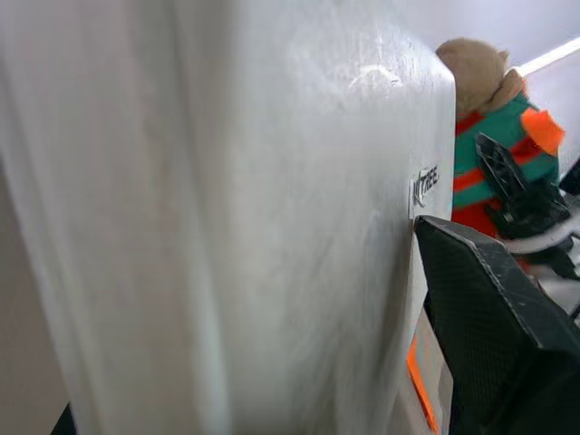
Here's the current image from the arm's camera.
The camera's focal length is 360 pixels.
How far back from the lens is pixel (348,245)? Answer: The camera is 6.7 cm from pixel (348,245).
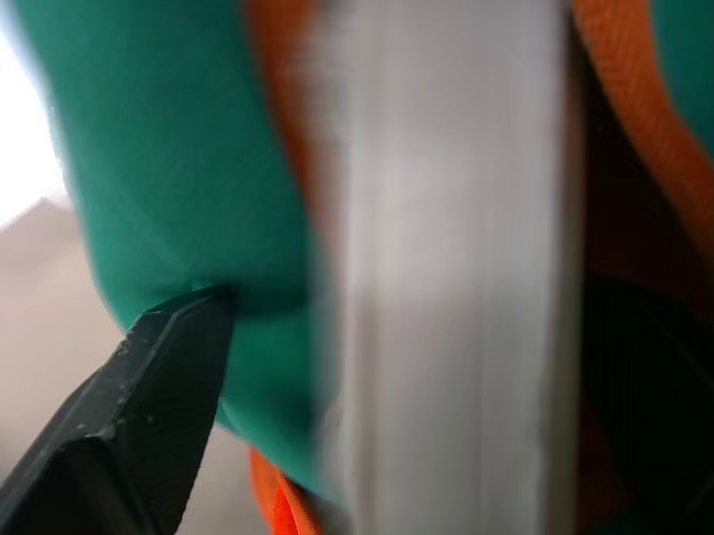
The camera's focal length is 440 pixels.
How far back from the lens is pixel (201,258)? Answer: The camera is 8.8 cm from pixel (201,258).
